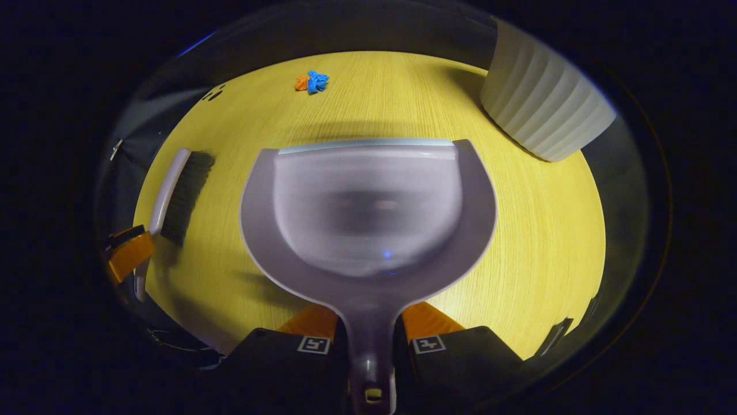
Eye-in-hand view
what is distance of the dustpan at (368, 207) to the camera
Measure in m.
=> 0.147 metres.
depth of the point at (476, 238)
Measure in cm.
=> 11.0 centimetres.
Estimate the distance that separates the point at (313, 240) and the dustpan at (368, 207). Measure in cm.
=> 5.3 centimetres.
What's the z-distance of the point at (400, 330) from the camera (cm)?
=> 8.1 centimetres.
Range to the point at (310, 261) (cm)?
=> 13.6 centimetres.
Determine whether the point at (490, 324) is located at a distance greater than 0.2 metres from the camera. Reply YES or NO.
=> NO.
